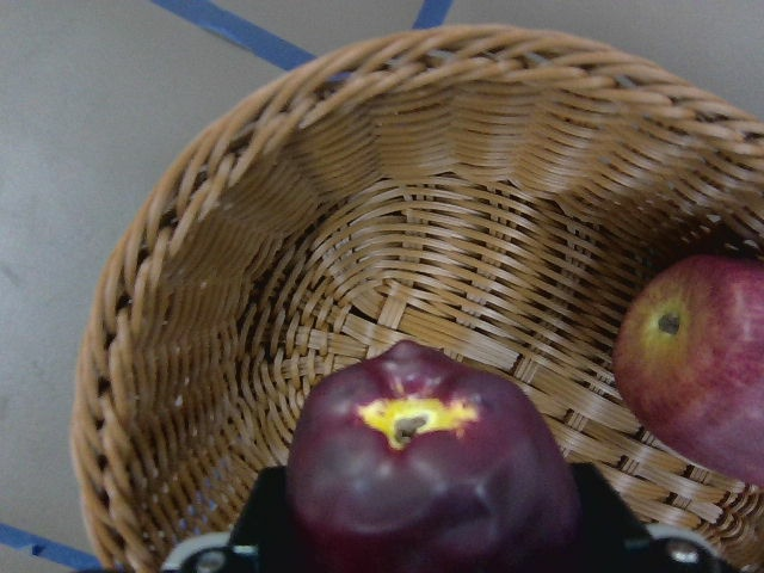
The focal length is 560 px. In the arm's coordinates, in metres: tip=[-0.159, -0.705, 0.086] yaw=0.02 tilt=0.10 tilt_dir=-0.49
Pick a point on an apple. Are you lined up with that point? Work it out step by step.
Apple: at (688, 352)
Where the gripper would land: (397, 395)
Gap right in the picture ~ 0.086 m
Gap up in the picture ~ 0.033 m
Picture right, in the arm's axes = (cos(yaw), sin(yaw)) = (cos(0.02), sin(0.02)) = (1.000, 0.020)
Picture up, in the arm's axes = (-sin(yaw), cos(yaw)) = (-0.020, 1.000)
Move = gap right * picture right + gap up * picture up = 0.086 * (1.000, 0.020) + 0.033 * (-0.020, 1.000) = (0.085, 0.035) m
Goal = tip + move = (-0.159, -0.705) + (0.085, 0.035) = (-0.074, -0.670) m
Length of the move = sqrt(0.085**2 + 0.035**2) = 0.092 m
Lined up (within 0.02 m)? 0.092 >= 0.02, so no
